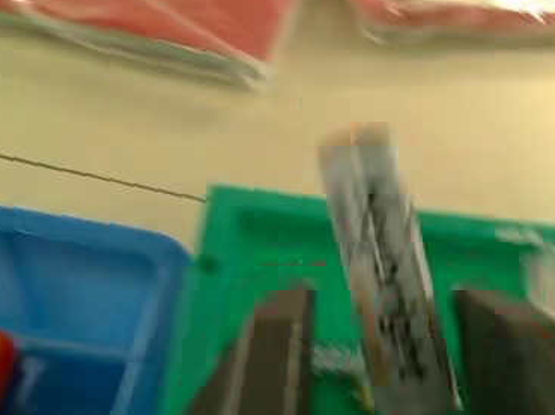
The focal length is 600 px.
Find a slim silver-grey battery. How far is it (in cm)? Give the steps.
Location: (370, 209)
Edge pixels: (348, 283), (426, 265)
Apparent size = √((426 - 348)² + (283 - 265)²) = 80 px
Real size ≈ 1.3 cm
Depth = focal length × real size / apparent size = 600 × 1.3 / 80 = 9.8 cm
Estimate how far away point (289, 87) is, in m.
0.337
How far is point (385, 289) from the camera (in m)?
0.093
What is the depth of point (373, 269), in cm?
9.4
